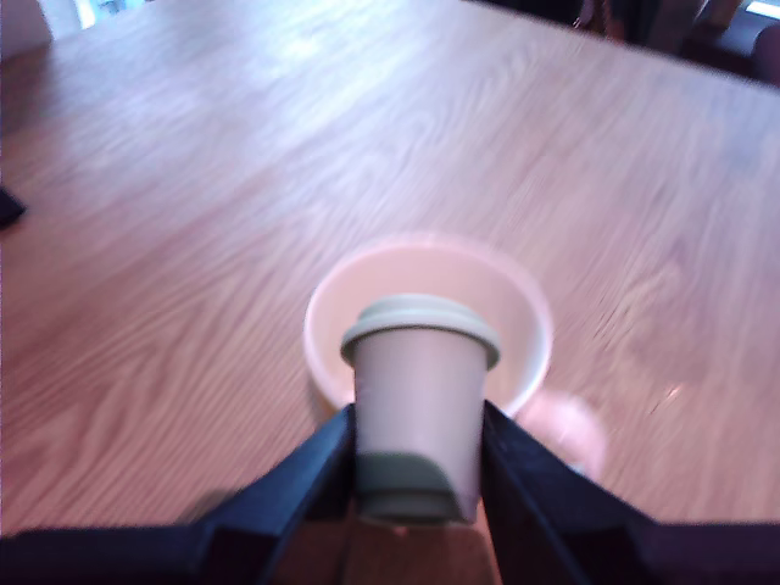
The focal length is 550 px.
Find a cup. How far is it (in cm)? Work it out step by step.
Pixel: (421, 352)
Endpoints: (356, 409), (482, 409)
Size in pixels = 482 - 356 = 126 px
True size ≈ 2.5 cm
Distance = focal length × true size / size in pixels = 550 × 2.5 / 126 = 10.9 cm
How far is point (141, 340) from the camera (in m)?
0.27
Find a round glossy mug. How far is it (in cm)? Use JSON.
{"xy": [456, 268], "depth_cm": 21.5}
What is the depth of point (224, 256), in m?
0.31
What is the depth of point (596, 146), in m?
0.39
